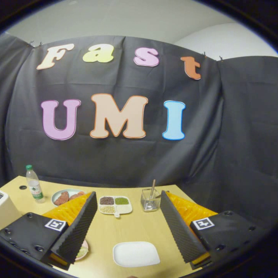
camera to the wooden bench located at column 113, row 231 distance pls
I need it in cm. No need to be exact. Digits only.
36
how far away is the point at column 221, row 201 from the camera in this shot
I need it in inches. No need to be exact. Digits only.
31
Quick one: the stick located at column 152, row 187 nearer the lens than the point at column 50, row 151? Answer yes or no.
yes
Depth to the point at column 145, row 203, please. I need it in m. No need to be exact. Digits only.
0.54
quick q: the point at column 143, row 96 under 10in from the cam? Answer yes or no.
no
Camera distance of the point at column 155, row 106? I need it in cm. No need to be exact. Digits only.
87
